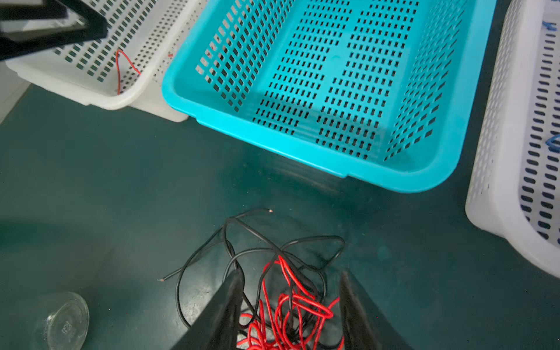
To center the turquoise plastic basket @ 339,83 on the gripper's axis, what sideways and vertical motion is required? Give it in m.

right: 0.07 meters; up: 0.06 meters

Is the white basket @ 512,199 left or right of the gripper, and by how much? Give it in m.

right: 0.13 meters

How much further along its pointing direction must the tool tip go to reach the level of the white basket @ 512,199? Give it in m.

~0.03 meters

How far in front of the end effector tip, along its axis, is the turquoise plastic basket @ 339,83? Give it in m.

~0.24 meters

